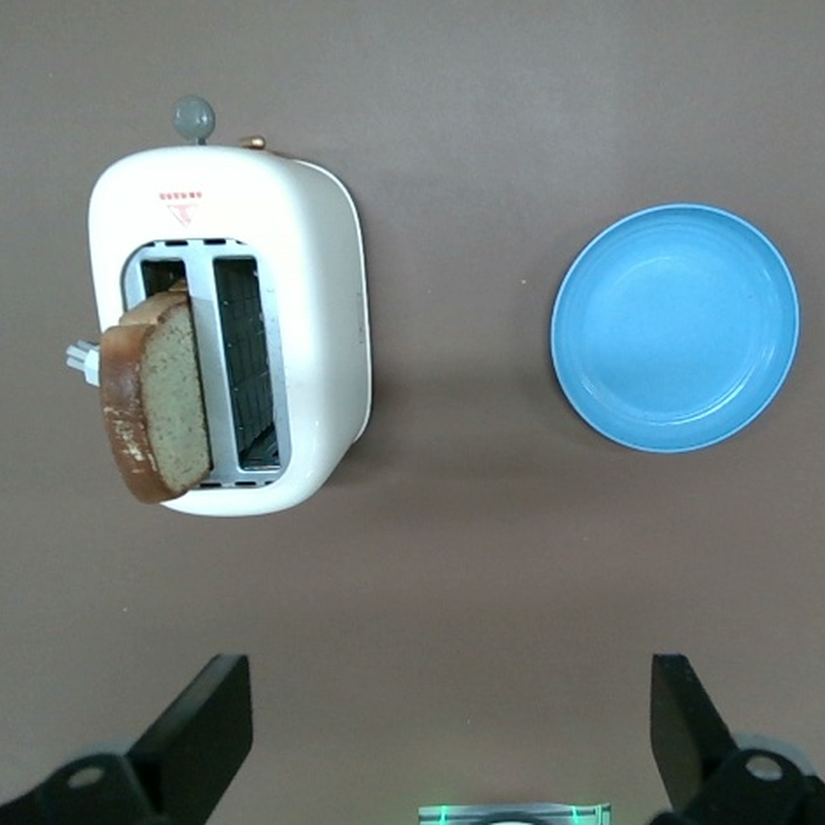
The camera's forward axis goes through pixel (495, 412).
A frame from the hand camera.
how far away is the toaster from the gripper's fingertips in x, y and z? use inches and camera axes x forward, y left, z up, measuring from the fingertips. (8.5, 5.0, 6.6)
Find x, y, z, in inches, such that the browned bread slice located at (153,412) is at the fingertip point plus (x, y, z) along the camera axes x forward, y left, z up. (7.2, 6.5, 2.4)
